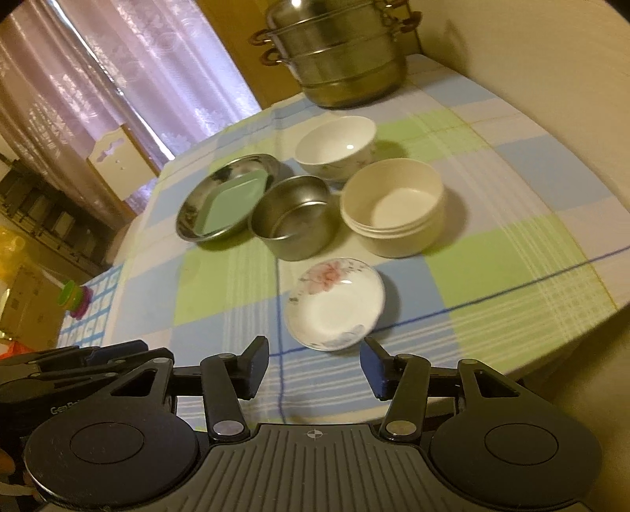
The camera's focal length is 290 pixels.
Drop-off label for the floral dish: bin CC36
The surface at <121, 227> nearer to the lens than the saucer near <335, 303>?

nope

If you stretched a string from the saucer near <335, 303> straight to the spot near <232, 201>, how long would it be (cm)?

Somewhere around 31.2cm.

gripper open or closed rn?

Open, jaws apart.

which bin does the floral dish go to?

It goes to bin CC36.

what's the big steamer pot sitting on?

It's sitting on the table, on top of the checked tablecloth.

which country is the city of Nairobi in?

Nairobi is in Kenya.

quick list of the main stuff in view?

A floral dish, a stack of cream bowls, a white bowl, a metal bowl, a round metal tray, a stacked steamer pot, a checked tablecloth, curtains, a chair and the black gripper.

